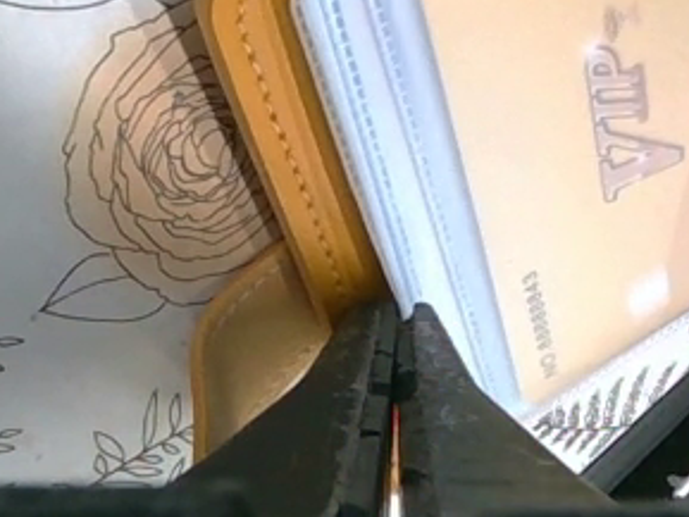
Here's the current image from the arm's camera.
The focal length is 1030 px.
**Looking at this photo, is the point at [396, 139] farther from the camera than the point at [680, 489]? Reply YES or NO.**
NO.

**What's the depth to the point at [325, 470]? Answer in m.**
Roughly 0.085 meters.

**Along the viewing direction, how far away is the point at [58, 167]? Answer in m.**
Roughly 0.118 meters.

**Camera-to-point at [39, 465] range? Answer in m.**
Roughly 0.133 meters.

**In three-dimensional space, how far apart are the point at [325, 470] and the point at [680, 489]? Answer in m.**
Roughly 0.179 meters.

